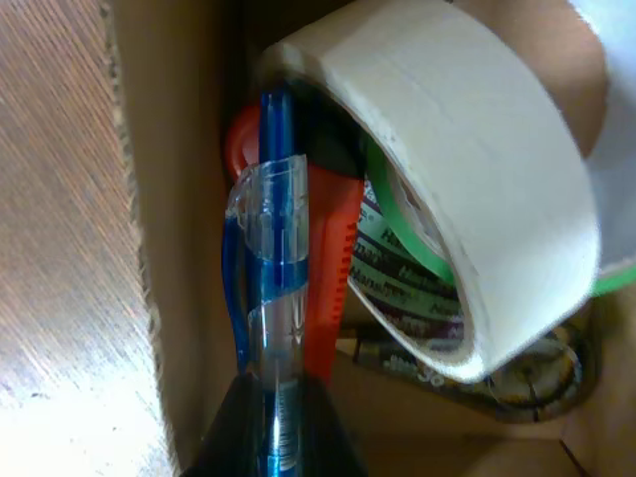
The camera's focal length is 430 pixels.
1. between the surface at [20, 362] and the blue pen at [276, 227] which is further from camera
the surface at [20, 362]
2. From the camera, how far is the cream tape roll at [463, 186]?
0.069 m
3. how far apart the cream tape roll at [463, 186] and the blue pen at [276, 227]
0.032 m
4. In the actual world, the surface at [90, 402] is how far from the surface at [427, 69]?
0.201 m
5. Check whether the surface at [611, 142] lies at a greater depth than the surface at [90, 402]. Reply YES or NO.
NO
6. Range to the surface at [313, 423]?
0.070 m
